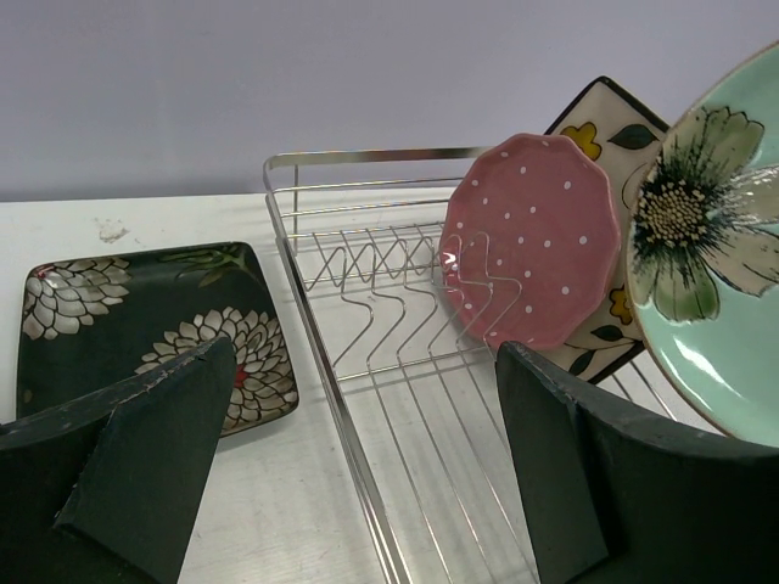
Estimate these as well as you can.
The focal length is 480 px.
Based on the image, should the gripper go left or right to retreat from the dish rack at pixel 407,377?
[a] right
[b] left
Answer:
b
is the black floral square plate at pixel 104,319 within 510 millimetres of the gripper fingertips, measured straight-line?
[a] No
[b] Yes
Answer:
b
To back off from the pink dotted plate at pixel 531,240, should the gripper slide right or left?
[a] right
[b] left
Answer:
b
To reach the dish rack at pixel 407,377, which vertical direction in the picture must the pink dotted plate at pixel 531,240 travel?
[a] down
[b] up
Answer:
a
